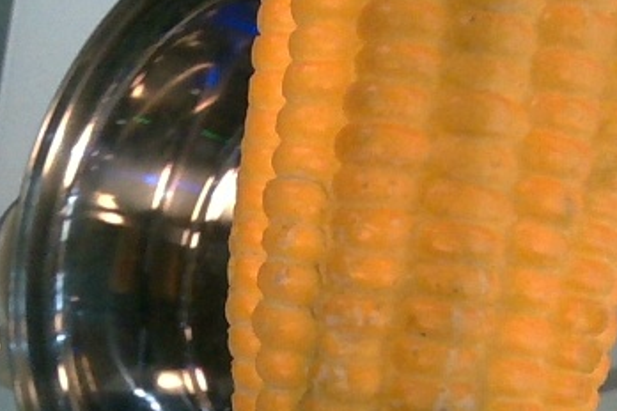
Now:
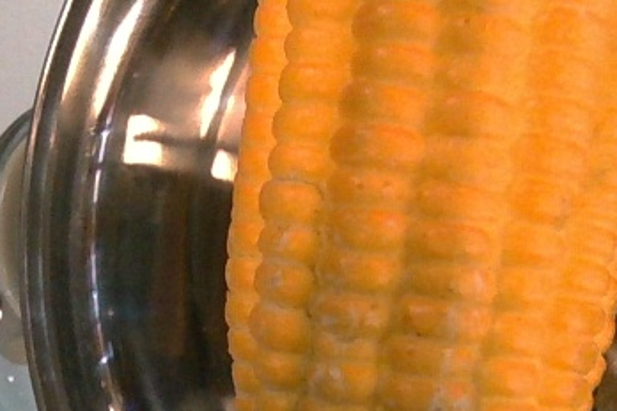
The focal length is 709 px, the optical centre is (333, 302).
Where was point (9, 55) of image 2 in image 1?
[20, 143]
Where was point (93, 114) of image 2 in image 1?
[64, 185]
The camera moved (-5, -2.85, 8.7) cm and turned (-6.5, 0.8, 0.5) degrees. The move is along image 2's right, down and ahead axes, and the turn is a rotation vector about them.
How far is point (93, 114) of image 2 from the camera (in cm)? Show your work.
In image 1: (64, 185)
Lens distortion: small
Corrected for the turn = (64, 185) rotated by (6.5, -0.8, -0.5) degrees = (44, 102)
Parallax in x = 44 − 93 = -49 px
Pixels from centre = 44 − 333 = -289 px
Depth = (focal length × move right − pixels from centre × move ahead) / parallax = (709 × (-5) − (-289) × 8.7) / (-49) = (-3545 − (-2514.3)) / (-49) = -1030.7 / (-49) = 21.0 cm
